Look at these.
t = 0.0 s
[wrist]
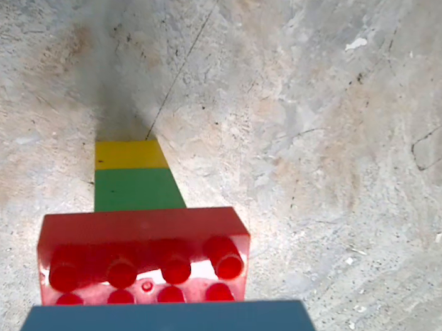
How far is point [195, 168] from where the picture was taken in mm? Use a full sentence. Relative to the camera, point [195, 168] sits at a depth of 222 millimeters.
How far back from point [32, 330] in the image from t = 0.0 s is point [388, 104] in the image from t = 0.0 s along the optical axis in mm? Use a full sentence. Subtracting the depth of point [32, 330] in the image from t = 0.0 s from that of point [388, 104] in the image from t = 0.0 s gives 158 millimeters.
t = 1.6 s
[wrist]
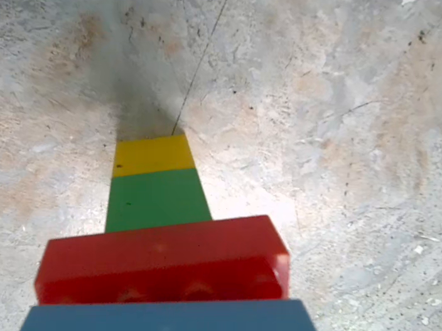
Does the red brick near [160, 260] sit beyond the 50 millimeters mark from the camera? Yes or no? yes
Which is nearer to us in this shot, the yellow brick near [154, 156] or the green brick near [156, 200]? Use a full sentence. In this photo, of the yellow brick near [154, 156] and the green brick near [156, 200], the one closer to the camera is the green brick.
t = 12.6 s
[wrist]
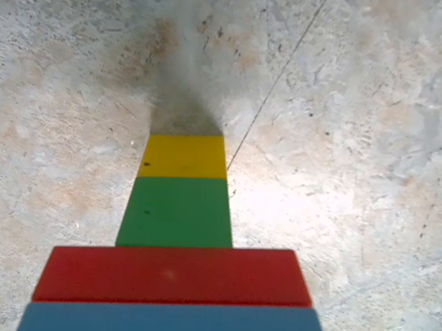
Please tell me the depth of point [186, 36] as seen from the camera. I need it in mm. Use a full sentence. Point [186, 36] appears at a camera distance of 164 millimeters.
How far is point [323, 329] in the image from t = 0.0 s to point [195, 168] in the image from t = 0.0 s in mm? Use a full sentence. The estimated distance from point [195, 168] in the image from t = 0.0 s to point [323, 329] in the image from t = 0.0 s is 141 millimeters.
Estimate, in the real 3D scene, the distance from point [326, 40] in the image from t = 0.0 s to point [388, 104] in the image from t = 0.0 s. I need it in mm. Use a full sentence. The straight-line distance between point [326, 40] in the image from t = 0.0 s and point [388, 104] in the image from t = 0.0 s is 51 millimeters.
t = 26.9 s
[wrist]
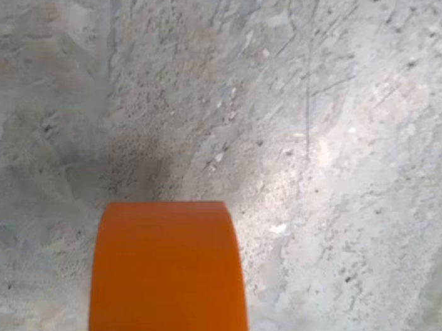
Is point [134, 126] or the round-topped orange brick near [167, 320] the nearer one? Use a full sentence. Of point [134, 126] and the round-topped orange brick near [167, 320], the shallower in depth is the round-topped orange brick near [167, 320].
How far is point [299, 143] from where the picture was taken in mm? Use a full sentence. The distance from the camera to point [299, 143] comes out to 136 millimeters.
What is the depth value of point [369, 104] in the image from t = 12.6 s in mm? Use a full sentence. Point [369, 104] in the image from t = 12.6 s sits 177 millimeters from the camera.
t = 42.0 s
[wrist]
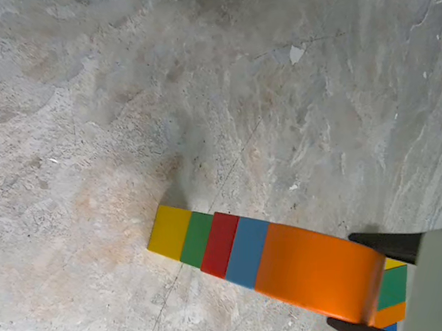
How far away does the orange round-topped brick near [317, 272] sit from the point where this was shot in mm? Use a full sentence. From the lens, the orange round-topped brick near [317, 272] is about 192 millimeters away.
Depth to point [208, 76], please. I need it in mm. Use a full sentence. Point [208, 76] sits 330 millimeters from the camera.
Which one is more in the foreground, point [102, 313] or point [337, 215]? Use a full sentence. In the depth comparison of point [102, 313] and point [337, 215], the closer one is point [102, 313].
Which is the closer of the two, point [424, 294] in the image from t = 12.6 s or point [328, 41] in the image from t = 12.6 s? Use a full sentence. Between point [424, 294] in the image from t = 12.6 s and point [328, 41] in the image from t = 12.6 s, the one that comes first in depth is point [328, 41] in the image from t = 12.6 s.
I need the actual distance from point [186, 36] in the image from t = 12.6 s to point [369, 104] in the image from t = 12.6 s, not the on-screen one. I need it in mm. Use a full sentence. distance from point [186, 36] in the image from t = 12.6 s to point [369, 104] in the image from t = 12.6 s is roughly 77 millimeters
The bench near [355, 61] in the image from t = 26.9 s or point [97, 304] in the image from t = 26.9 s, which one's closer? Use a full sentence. Measured from the camera, the closer of point [97, 304] in the image from t = 26.9 s and the bench near [355, 61] in the image from t = 26.9 s is point [97, 304] in the image from t = 26.9 s.
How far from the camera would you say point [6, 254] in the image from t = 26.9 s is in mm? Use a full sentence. Point [6, 254] in the image from t = 26.9 s sits 139 millimeters from the camera.
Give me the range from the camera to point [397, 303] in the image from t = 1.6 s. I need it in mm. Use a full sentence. The estimated depth of point [397, 303] in the image from t = 1.6 s from the camera is 250 millimeters.
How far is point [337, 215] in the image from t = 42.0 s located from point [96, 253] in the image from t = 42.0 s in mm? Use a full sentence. The distance separating point [337, 215] in the image from t = 42.0 s and point [96, 253] in the image from t = 42.0 s is roughly 270 millimeters.
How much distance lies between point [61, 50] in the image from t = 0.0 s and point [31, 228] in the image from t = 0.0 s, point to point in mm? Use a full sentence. A string stretched from point [61, 50] in the image from t = 0.0 s to point [31, 228] in the image from t = 0.0 s would measure 87 millimeters.
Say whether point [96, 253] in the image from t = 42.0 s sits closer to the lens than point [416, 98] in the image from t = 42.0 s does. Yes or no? yes
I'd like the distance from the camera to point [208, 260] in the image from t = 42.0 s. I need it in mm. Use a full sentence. The distance from the camera to point [208, 260] in the image from t = 42.0 s is 230 millimeters.
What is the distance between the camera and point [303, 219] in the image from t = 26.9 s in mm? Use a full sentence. Point [303, 219] in the image from t = 26.9 s has a depth from the camera of 144 millimeters.
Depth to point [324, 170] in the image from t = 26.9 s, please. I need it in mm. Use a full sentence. Looking through the camera, point [324, 170] in the image from t = 26.9 s is about 140 millimeters away.
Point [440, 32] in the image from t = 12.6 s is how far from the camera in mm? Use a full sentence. The distance from the camera to point [440, 32] in the image from t = 12.6 s comes out to 167 millimeters.
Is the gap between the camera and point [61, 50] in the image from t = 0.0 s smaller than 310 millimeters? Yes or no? yes
